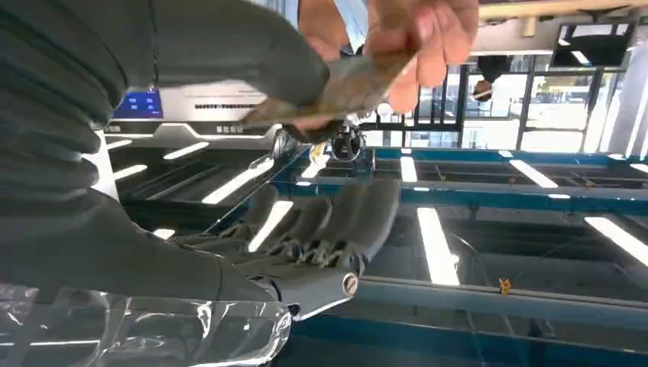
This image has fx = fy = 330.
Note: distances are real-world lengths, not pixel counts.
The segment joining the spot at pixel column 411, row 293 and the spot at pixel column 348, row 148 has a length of 1.1 meters.
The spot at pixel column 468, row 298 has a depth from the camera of 2.2 meters.
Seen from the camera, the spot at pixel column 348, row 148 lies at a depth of 2.1 meters.
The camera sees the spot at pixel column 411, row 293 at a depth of 2.3 meters.
